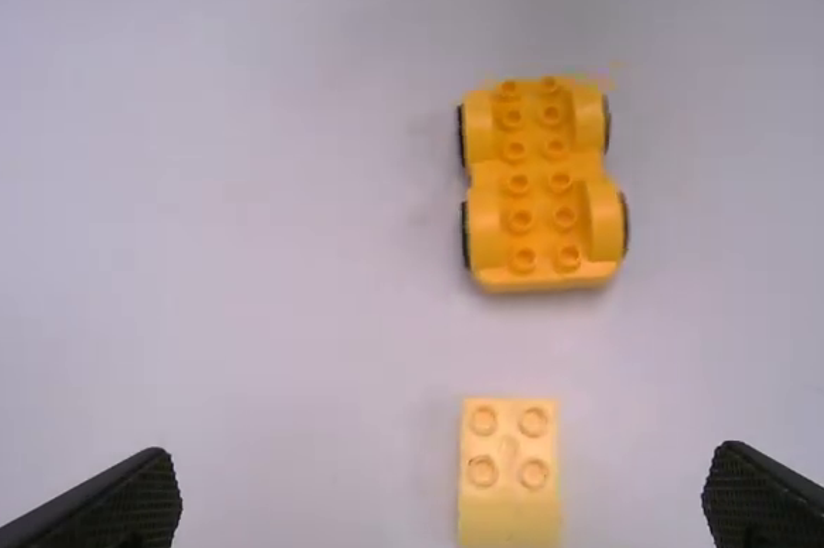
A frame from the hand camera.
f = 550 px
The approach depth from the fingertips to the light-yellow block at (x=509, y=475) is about 6 cm.
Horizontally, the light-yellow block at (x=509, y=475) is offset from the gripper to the right.
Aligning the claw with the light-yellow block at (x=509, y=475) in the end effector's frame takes 2 cm right and 6 cm down.
